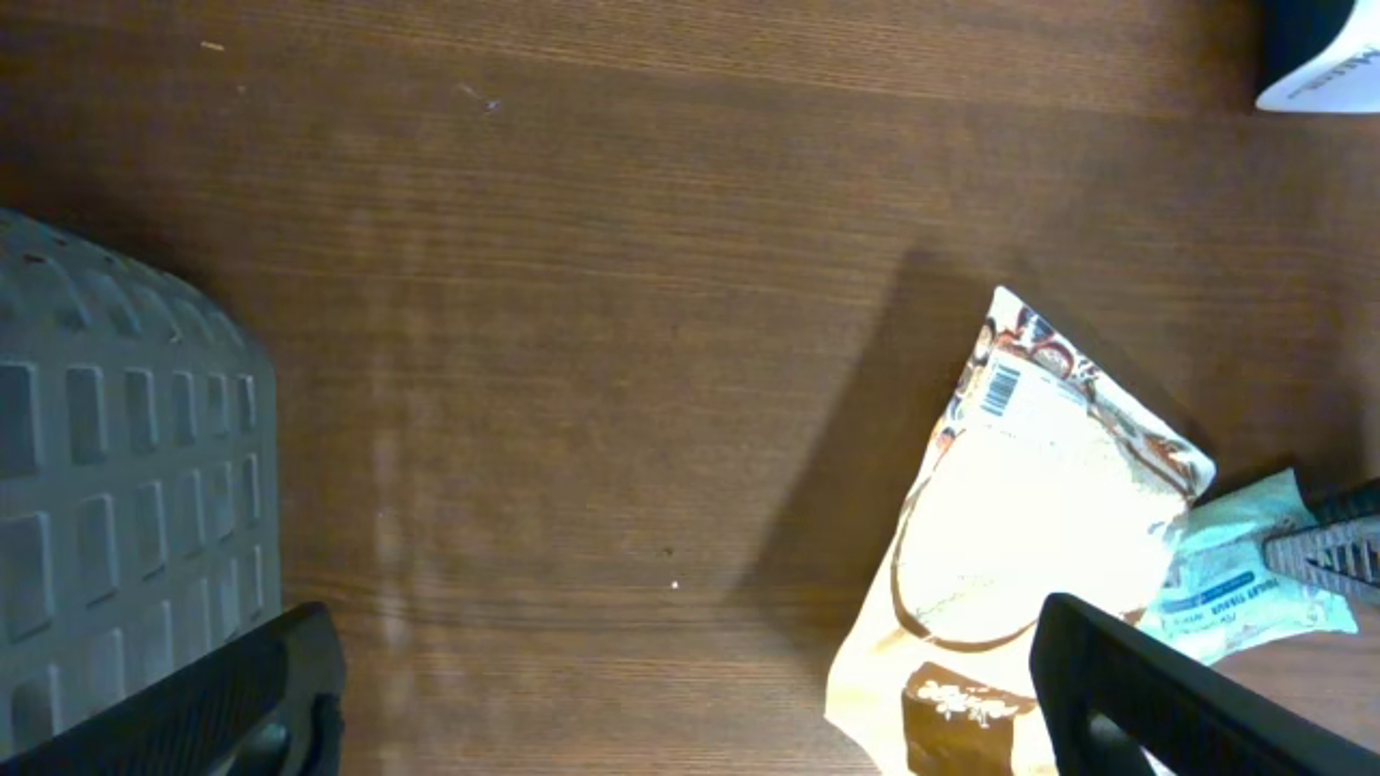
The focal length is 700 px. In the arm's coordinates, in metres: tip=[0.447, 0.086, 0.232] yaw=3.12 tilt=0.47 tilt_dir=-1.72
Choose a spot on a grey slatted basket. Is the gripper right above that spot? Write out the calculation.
Grey slatted basket: pixel (136, 378)
Where the gripper would land: (655, 461)
Gap right in the image ≈ -0.168 m
Gap up in the image ≈ 0.035 m
Image right, in the arm's axes = (cos(yaw), sin(yaw)) = (cos(3.12), sin(3.12)) = (-1.000, 0.022)
Image up, in the arm's axes = (-sin(yaw), cos(yaw)) = (-0.022, -1.000)
Move = gap right × image right + gap up × image up = -0.168 × (-1.000, 0.022) + 0.035 × (-0.022, -1.000) = (0.167, -0.039) m
New position = tip + move = (0.447, 0.086) + (0.167, -0.039) = (0.614, 0.047) m
Distance to move = √(0.167² + (-0.039)²) = 0.171 m
Lined up (within 0.02 m)? 0.171 ≥ 0.02, so no
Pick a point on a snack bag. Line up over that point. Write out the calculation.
Snack bag: pixel (1061, 481)
Where the gripper would land: (655, 461)
Gap right in the image ≈ 0.183 m
Gap up in the image ≈ -0.004 m
Image right, in the arm's axes = (cos(yaw), sin(yaw)) = (cos(3.12), sin(3.12)) = (-1.000, 0.022)
Image up, in the arm's axes = (-sin(yaw), cos(yaw)) = (-0.022, -1.000)
Move = gap right × image right + gap up × image up = 0.183 × (-1.000, 0.022) + (-0.004) × (-0.022, -1.000) = (-0.183, 0.008) m
New position = tip + move = (0.447, 0.086) + (-0.183, 0.008) = (0.264, 0.094) m
Distance to move = √((-0.183)² + 0.008²) = 0.183 m
Lined up already (within 0.02 m)? 0.183 ≥ 0.02, so no
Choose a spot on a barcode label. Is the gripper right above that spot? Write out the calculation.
Barcode label: pixel (1008, 376)
Where the gripper would land: (655, 461)
Gap right in the image ≈ 0.159 m
Gap up in the image ≈ 0.043 m
Image right, in the arm's axes = (cos(yaw), sin(yaw)) = (cos(3.12), sin(3.12)) = (-1.000, 0.022)
Image up, in the arm's axes = (-sin(yaw), cos(yaw)) = (-0.022, -1.000)
Move = gap right × image right + gap up × image up = 0.159 × (-1.000, 0.022) + 0.043 × (-0.022, -1.000) = (-0.160, -0.040) m
New position = tip + move = (0.447, 0.086) + (-0.160, -0.040) = (0.287, 0.046) m
Distance to move = √((-0.160)² + (-0.040)²) = 0.165 m
Lined up (within 0.02 m)? 0.165 ≥ 0.02, so no
